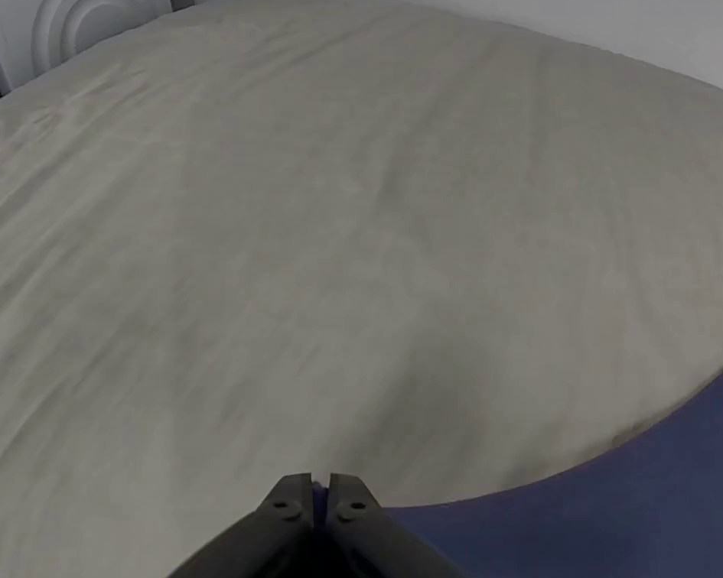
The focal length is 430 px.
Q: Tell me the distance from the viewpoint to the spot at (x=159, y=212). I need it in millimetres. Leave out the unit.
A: 301
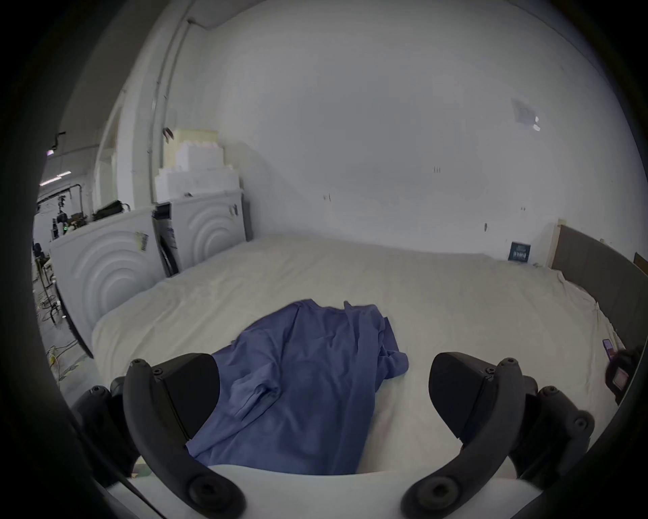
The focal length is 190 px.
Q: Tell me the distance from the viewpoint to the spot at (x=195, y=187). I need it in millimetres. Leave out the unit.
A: 877
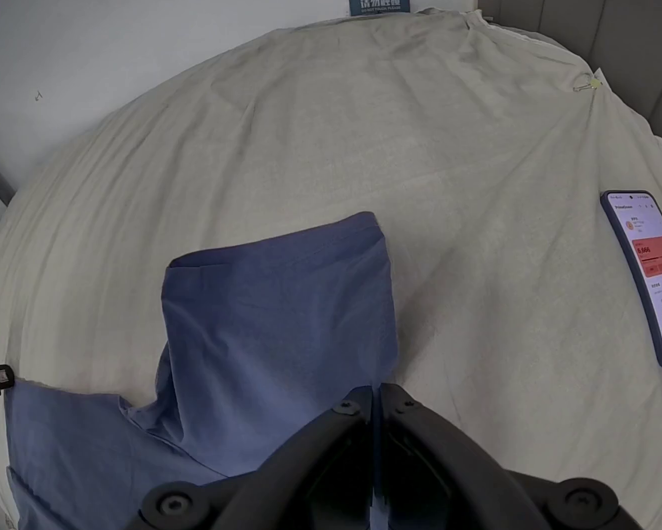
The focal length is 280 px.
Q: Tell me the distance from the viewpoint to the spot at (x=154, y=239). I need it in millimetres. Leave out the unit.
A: 262
